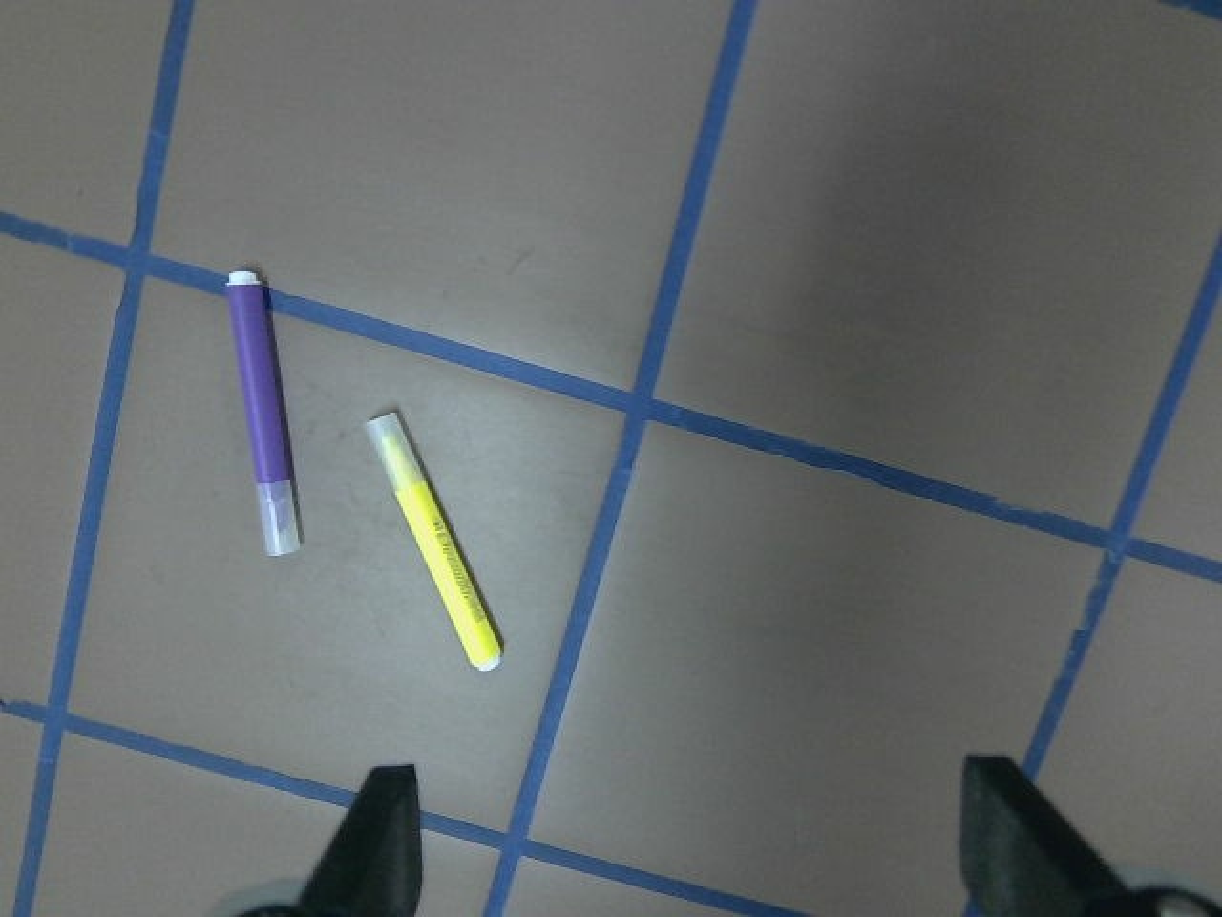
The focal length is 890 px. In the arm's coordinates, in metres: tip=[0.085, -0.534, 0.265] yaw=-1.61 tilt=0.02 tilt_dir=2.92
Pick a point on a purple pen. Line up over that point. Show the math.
Purple pen: at (249, 300)
Going straight down, the gripper lands at: (648, 504)
Gap right in the picture ≈ -0.180 m
Gap up in the picture ≈ 0.100 m
Picture right, in the arm's axes = (cos(yaw), sin(yaw)) = (cos(-1.61), sin(-1.61)) = (-0.039, -0.999)
Picture up, in the arm's axes = (-sin(yaw), cos(yaw)) = (0.999, -0.039)
Move = gap right × picture right + gap up × picture up = -0.180 × (-0.039, -0.999) + 0.100 × (0.999, -0.039) = (0.107, 0.176) m
Target = tip + move = (0.085, -0.534) + (0.107, 0.176) = (0.192, -0.358) m
Distance to move = √(0.107² + 0.176²) = 0.206 m
Already lined up (within 0.02 m)? 0.206 ≥ 0.02, so no
